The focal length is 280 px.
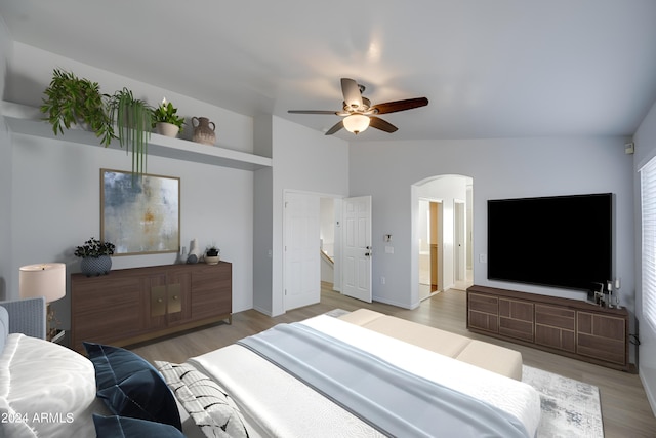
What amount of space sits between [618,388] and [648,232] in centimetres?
140

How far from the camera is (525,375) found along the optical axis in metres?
2.71

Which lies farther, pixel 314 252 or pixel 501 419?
pixel 314 252

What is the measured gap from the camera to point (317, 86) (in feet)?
9.84

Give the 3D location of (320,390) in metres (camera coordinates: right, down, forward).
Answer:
(-0.04, 0.89, 1.47)

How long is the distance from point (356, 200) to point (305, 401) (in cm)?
414

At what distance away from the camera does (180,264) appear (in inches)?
150

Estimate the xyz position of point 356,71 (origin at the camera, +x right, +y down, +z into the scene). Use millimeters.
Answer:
(249, -1304, 2516)

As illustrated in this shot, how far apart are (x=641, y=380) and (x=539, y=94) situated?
109 inches

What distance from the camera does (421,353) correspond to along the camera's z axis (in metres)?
1.89

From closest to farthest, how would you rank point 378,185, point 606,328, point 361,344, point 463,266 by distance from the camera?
point 361,344
point 606,328
point 378,185
point 463,266

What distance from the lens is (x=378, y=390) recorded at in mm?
1469

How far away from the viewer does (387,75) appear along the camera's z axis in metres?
2.50

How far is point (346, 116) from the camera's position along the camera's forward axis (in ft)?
8.96

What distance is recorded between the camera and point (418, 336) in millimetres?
2244

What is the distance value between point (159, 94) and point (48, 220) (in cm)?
188

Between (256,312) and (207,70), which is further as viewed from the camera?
(256,312)

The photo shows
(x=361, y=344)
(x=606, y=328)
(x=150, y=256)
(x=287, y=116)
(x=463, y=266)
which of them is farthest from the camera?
(x=463, y=266)

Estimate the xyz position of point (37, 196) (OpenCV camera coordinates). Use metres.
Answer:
(-2.96, -0.23, 2.90)

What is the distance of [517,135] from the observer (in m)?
3.59

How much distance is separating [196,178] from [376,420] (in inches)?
148

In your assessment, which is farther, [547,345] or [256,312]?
[256,312]

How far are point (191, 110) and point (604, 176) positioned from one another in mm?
5087
